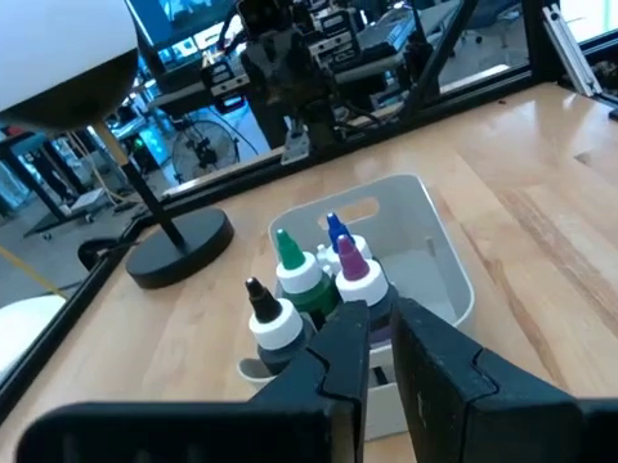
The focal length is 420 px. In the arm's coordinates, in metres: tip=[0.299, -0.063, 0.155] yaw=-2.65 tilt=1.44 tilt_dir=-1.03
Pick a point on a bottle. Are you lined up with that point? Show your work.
Bottle: pixel (283, 332)
Spot straight below the gripper: below the image
Error right in the image ≈ -0.067 m
Error up in the image ≈ 0.095 m
Image right, in the arm's axes = (cos(yaw), sin(yaw)) = (cos(-2.65), sin(-2.65)) = (-0.882, -0.472)
Image up, in the arm's axes = (-sin(yaw), cos(yaw)) = (0.472, -0.882)
Move = error right × image right + error up × image up = -0.067 × (-0.882, -0.472) + 0.095 × (0.472, -0.882) = (0.104, -0.052) m
New position = tip + move = (0.299, -0.063) + (0.104, -0.052) = (0.403, -0.115) m
Length of the move = √(0.104² + (-0.052)²) = 0.116 m
Lined up (within 0.02 m)? 0.116 ≥ 0.02, so no
